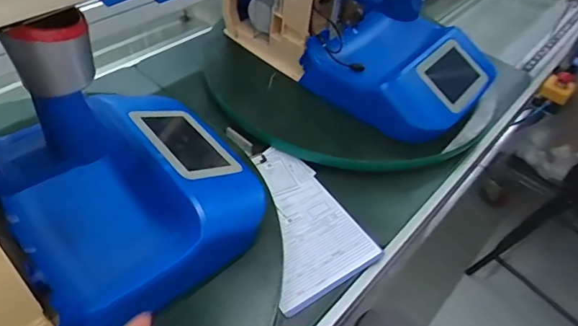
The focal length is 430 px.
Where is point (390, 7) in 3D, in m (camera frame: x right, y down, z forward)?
(0.210, -0.322, 0.896)

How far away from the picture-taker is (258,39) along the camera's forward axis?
102.9cm

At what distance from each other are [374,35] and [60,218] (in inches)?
29.64

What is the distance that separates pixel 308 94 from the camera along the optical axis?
0.959 m

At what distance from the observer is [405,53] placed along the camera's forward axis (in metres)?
1.003

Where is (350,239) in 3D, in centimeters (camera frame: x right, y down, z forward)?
(10.8, 13.4, 77.0)

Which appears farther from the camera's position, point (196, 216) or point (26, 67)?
point (196, 216)

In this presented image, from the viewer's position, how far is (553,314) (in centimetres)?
136.9

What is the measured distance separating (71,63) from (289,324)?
46.9 cm

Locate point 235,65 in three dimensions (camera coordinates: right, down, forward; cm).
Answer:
(-12.9, -23.2, 102.0)

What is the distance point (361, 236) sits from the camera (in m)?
0.771

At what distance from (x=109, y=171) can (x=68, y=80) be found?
0.230 metres

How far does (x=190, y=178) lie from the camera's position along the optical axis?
0.644m

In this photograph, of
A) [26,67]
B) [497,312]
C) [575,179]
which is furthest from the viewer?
[497,312]

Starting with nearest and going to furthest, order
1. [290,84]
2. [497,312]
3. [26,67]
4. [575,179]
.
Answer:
[26,67] < [290,84] < [575,179] < [497,312]

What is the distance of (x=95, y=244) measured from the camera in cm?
64.0

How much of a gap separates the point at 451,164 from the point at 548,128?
1.972 feet

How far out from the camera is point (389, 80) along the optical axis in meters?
0.873

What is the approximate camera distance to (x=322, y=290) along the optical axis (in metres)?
0.704

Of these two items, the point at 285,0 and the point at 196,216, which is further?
the point at 285,0

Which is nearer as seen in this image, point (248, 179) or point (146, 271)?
point (146, 271)

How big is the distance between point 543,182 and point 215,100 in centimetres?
120.5

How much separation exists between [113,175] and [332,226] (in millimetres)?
386
